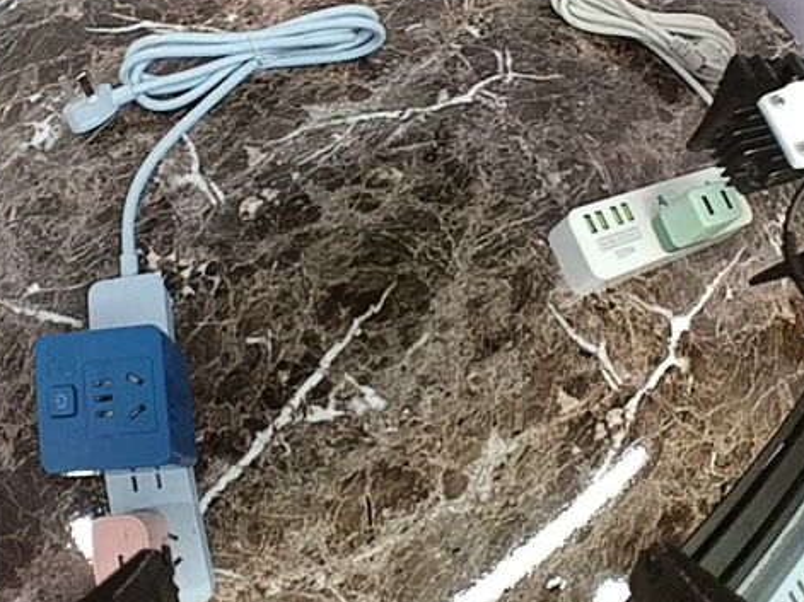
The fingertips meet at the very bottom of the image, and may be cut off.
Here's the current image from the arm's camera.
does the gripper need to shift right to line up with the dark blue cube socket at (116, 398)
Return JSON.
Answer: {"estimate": false}
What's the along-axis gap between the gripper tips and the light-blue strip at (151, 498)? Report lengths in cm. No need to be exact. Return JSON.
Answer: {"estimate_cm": 13}
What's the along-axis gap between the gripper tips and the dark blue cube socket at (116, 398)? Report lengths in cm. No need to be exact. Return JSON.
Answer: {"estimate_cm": 11}
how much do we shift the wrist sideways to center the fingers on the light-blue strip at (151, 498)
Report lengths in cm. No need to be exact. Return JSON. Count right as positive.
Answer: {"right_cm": -12}
